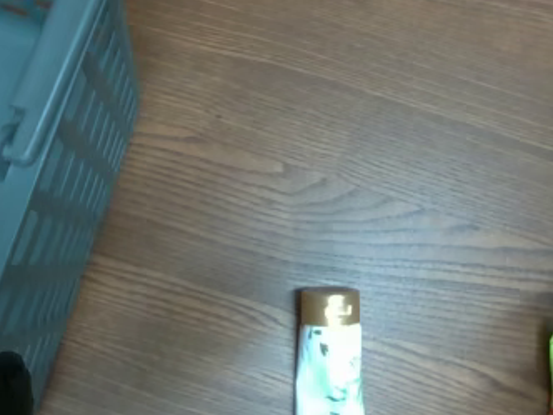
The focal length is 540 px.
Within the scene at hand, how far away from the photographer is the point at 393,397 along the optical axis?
1.518ft

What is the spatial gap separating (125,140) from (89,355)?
0.580 feet

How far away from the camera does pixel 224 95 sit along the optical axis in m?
0.485

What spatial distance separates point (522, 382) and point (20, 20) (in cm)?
54.4

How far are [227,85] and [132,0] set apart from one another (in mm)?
116

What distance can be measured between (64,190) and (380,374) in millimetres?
301

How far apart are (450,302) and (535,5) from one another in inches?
12.15

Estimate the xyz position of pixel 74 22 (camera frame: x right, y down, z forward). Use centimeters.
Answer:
(-8.3, -7.6, 22.6)

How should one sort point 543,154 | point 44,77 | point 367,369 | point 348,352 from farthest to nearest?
point 543,154, point 367,369, point 348,352, point 44,77

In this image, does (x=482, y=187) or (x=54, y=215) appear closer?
(x=54, y=215)

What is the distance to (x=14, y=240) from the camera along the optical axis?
22.1 centimetres

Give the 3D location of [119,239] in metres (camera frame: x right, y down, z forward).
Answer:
(-0.131, 0.026, 0.463)

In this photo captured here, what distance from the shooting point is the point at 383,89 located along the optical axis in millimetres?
497

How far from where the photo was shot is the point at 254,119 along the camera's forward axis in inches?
19.08

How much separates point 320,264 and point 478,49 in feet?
0.851

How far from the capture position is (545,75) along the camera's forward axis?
0.511 meters

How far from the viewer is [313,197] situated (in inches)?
18.88

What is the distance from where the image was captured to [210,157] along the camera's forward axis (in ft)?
1.566

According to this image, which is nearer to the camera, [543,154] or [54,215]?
[54,215]

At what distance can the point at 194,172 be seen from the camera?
1.558 feet

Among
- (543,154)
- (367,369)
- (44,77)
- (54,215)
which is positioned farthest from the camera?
(543,154)

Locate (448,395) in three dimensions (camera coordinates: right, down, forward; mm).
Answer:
(150, 164, 466)
